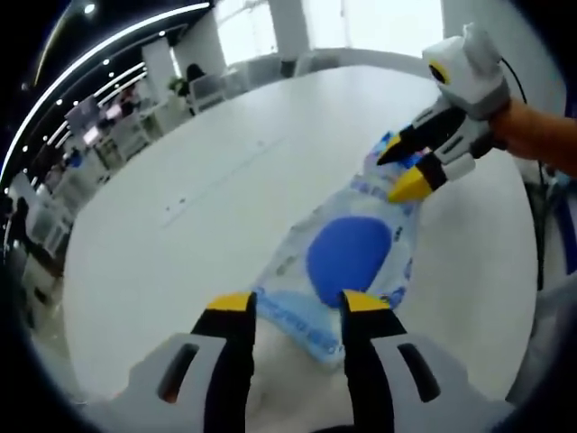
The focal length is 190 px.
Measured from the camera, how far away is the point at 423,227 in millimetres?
203

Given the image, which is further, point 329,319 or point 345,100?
point 345,100

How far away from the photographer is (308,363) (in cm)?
13.0

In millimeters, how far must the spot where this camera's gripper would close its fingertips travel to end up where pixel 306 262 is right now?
62

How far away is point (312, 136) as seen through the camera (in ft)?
1.251

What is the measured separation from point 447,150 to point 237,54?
416.8 cm

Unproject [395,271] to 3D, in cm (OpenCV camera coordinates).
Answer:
(10.2, 6.1, 17.2)

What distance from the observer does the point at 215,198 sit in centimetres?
29.0

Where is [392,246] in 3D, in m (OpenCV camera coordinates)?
(0.106, 0.038, 0.190)

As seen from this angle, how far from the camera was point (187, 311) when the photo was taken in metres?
0.171

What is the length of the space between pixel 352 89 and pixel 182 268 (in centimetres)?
80.9

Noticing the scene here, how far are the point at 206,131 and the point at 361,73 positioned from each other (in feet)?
3.544

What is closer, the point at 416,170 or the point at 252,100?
the point at 416,170

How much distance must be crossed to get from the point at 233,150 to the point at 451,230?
0.431 metres

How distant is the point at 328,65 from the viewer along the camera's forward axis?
6.273 feet

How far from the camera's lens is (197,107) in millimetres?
1925

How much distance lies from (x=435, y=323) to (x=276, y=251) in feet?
0.609

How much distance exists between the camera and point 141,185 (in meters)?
0.386

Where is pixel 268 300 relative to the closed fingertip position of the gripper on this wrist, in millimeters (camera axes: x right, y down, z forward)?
(-23, 28, 31)

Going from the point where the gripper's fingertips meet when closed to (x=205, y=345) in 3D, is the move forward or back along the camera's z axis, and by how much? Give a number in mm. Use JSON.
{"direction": "back", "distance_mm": 68}

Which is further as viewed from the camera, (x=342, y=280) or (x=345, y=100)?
(x=345, y=100)

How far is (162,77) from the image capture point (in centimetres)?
299.5

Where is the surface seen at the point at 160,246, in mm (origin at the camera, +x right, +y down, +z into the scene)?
(-212, 53, 239)

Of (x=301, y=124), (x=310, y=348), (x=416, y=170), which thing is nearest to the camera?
(x=310, y=348)

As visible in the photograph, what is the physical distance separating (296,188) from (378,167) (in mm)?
126

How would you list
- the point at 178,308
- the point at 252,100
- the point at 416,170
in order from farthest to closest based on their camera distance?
the point at 252,100 → the point at 178,308 → the point at 416,170

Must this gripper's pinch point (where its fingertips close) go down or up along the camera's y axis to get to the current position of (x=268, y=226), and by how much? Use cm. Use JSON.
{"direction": "up", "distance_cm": 3.2}
